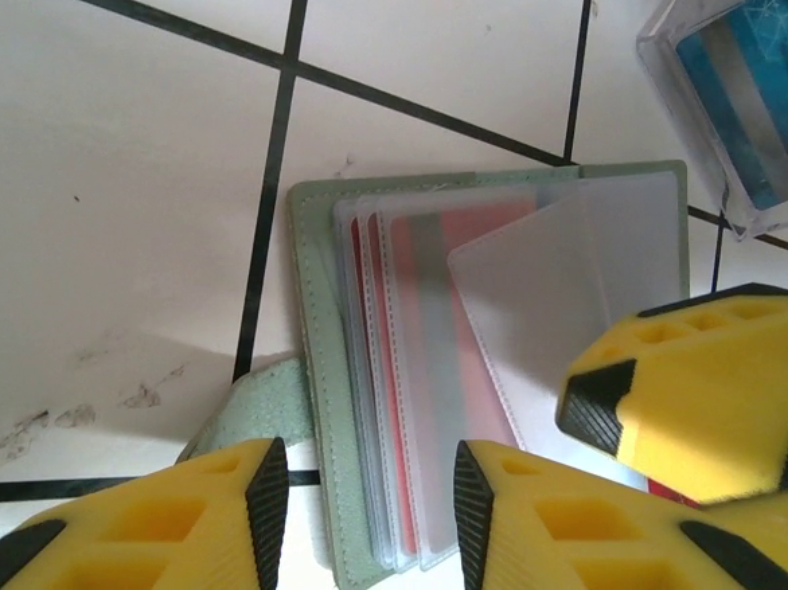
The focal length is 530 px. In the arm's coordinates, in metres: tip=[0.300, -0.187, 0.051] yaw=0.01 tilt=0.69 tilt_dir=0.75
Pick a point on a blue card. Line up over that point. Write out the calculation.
Blue card: at (749, 94)
Where the gripper would land: (280, 408)
Error right in the picture ~ 0.170 m
Error up in the picture ~ 0.095 m
Picture right, in the arm's axes = (cos(yaw), sin(yaw)) = (cos(0.01), sin(0.01)) = (1.000, 0.010)
Picture up, in the arm's axes = (-sin(yaw), cos(yaw)) = (-0.010, 1.000)
Move = error right * picture right + error up * picture up = 0.170 * (1.000, 0.010) + 0.095 * (-0.010, 1.000) = (0.169, 0.097) m
Target = tip + move = (0.300, -0.187) + (0.169, 0.097) = (0.469, -0.090) m
Length of the move = sqrt(0.169**2 + 0.097**2) = 0.195 m
Lined up before the move (within 0.02 m)? 0.195 >= 0.02, so no
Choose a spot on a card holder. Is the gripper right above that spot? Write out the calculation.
Card holder: at (308, 350)
Where the gripper would land: (280, 408)
Error right in the picture ~ 0.007 m
Error up in the picture ~ 0.014 m
Picture right, in the arm's axes = (cos(yaw), sin(yaw)) = (cos(0.01), sin(0.01)) = (1.000, 0.010)
Picture up, in the arm's axes = (-sin(yaw), cos(yaw)) = (-0.010, 1.000)
Move = error right * picture right + error up * picture up = 0.007 * (1.000, 0.010) + 0.014 * (-0.010, 1.000) = (0.007, 0.014) m
Target = tip + move = (0.300, -0.187) + (0.007, 0.014) = (0.307, -0.173) m
Length of the move = sqrt(0.007**2 + 0.014**2) = 0.016 m
Lined up (within 0.02 m)? 0.016 < 0.02, so yes
